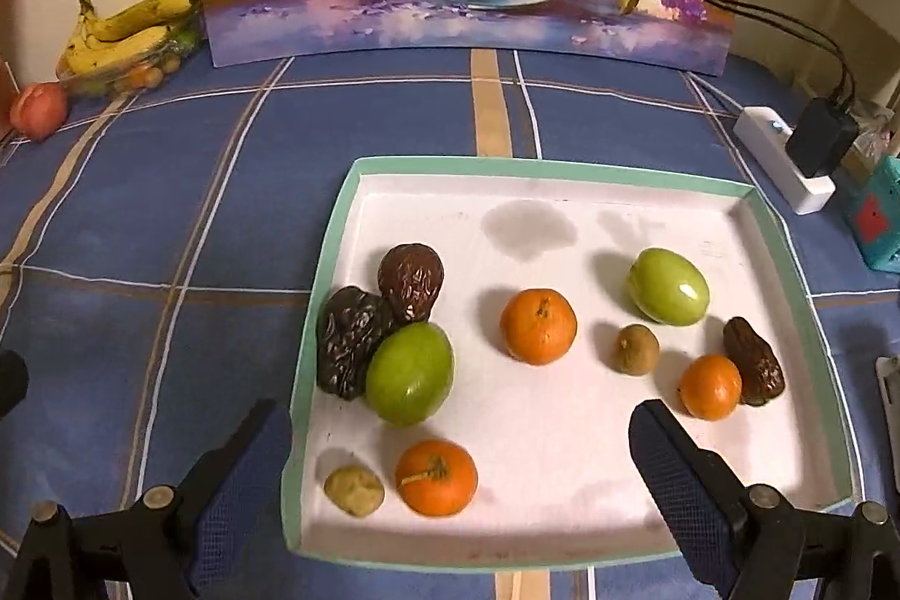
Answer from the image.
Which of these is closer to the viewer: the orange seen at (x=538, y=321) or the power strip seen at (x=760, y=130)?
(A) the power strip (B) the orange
B
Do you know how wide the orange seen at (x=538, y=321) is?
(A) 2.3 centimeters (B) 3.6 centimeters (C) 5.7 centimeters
B
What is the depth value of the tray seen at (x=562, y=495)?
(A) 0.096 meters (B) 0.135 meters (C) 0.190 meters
C
